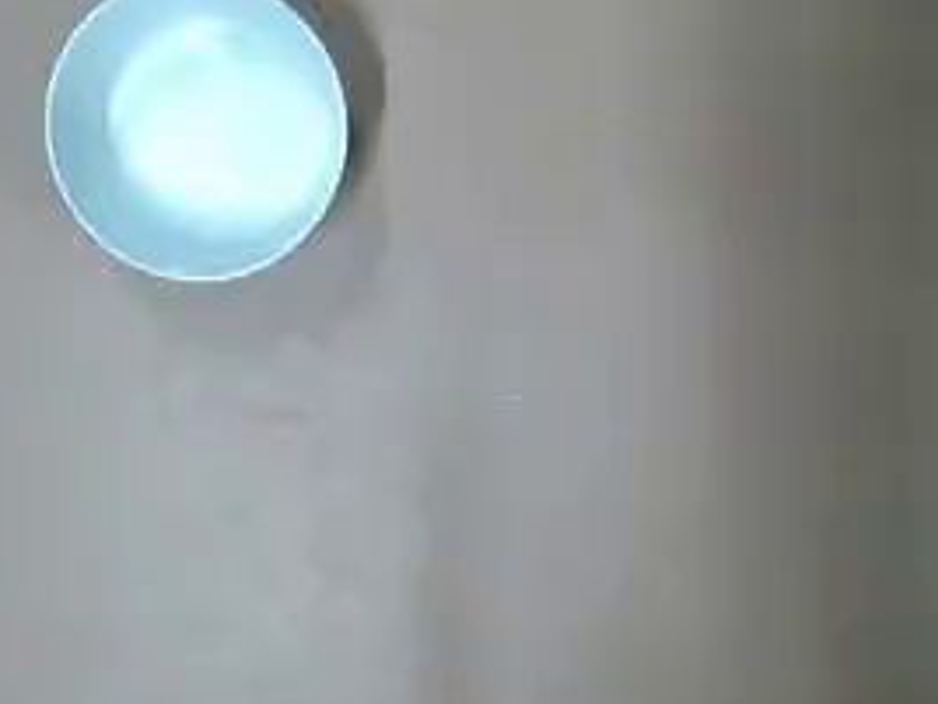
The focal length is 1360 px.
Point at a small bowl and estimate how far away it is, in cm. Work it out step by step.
Position in the image: (197, 106)
Endpoints: (47, 127), (348, 127)
Size in pixels = 348 - 47 = 301 px
Physical size ~ 12.2 cm
Depth = focal length * physical size / size in pixels = 1360 * 12.2 / 301 = 55.1 cm
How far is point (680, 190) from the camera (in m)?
0.568
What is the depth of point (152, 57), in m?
0.562
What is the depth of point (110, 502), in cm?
60.3
